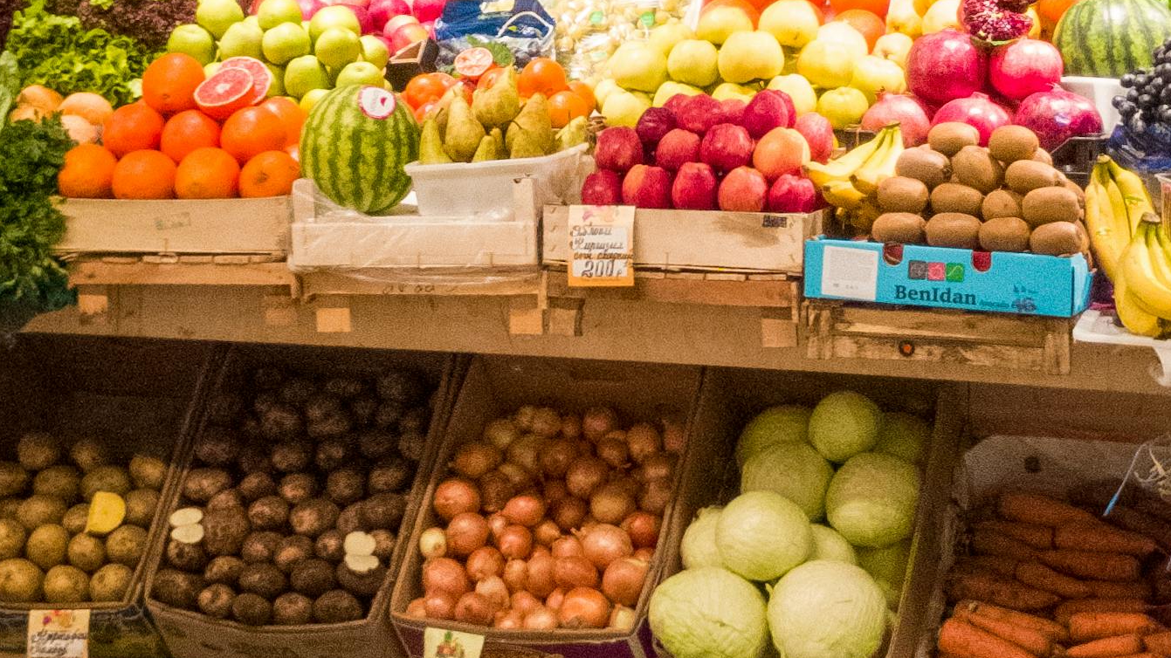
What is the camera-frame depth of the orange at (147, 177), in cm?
385.9
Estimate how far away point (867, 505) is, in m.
3.92
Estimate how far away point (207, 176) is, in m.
3.84
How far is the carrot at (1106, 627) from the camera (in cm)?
375.2
